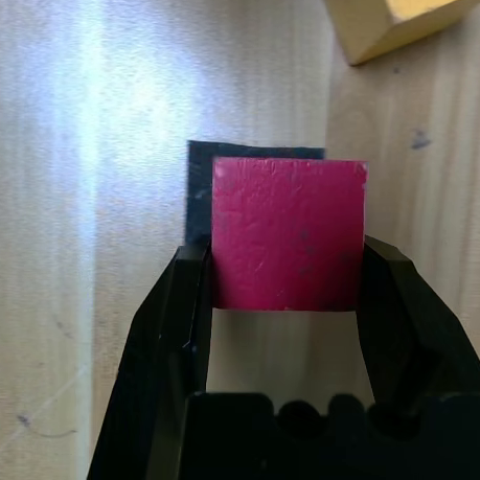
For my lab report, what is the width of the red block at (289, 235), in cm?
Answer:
4.1 cm, roughly.
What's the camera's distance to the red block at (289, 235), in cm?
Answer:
Roughly 11.1 cm from the viewpoint.
